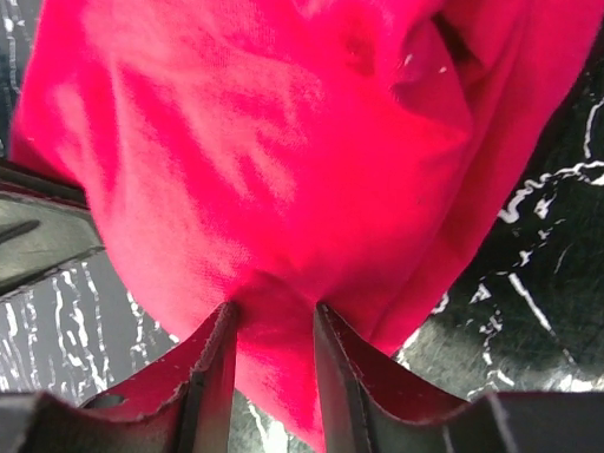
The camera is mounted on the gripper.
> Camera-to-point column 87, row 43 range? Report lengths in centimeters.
16.4 cm
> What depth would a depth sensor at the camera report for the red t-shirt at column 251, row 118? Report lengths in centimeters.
12.3 cm
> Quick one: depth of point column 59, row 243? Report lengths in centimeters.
19.0 cm
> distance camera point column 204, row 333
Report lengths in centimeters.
11.3 cm
